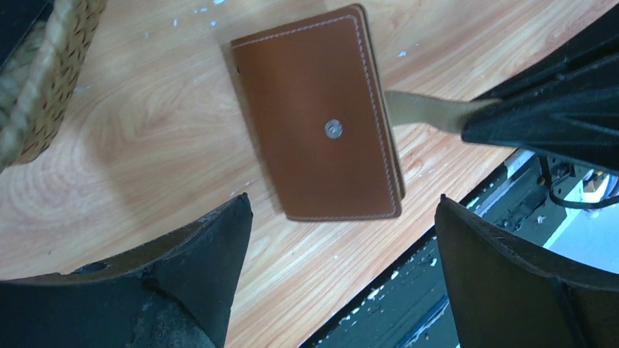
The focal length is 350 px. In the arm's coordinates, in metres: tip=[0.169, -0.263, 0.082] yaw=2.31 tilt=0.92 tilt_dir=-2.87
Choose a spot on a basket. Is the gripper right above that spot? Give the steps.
Basket: pixel (41, 71)
Going straight down, the gripper lands at: (297, 186)
Error right in the image ≈ -0.098 m
Error up in the image ≈ 0.048 m
Image right, in the arm's axes = (cos(yaw), sin(yaw)) = (cos(2.31), sin(2.31)) = (-0.674, 0.739)
Image up, in the arm's axes = (-sin(yaw), cos(yaw)) = (-0.739, -0.674)
Move = error right × image right + error up × image up = -0.098 × (-0.674, 0.739) + 0.048 × (-0.739, -0.674) = (0.031, -0.105) m
Target = tip + move = (0.169, -0.263) + (0.031, -0.105) = (0.200, -0.368) m
Length of the move = √(0.031² + (-0.105)²) = 0.109 m
Lined up (within 0.02 m)? 0.109 ≥ 0.02, so no
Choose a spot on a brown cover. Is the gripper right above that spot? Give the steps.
Brown cover: pixel (308, 73)
Going straight down, the gripper lands at: (297, 186)
Error right in the image ≈ -0.005 m, ignoring height (the point only appears right of the landing spot because of the viewpoint)
Error up in the image ≈ 0.057 m
Image right, in the arm's axes = (cos(yaw), sin(yaw)) = (cos(2.31), sin(2.31)) = (-0.674, 0.739)
Image up, in the arm's axes = (-sin(yaw), cos(yaw)) = (-0.739, -0.674)
Move = error right × image right + error up × image up = -0.005 × (-0.674, 0.739) + 0.057 × (-0.739, -0.674) = (-0.039, -0.042) m
Target = tip + move = (0.169, -0.263) + (-0.039, -0.042) = (0.130, -0.305) m
Length of the move = √((-0.039)² + (-0.042)²) = 0.057 m
Lined up (within 0.02 m)? 0.057 ≥ 0.02, so no
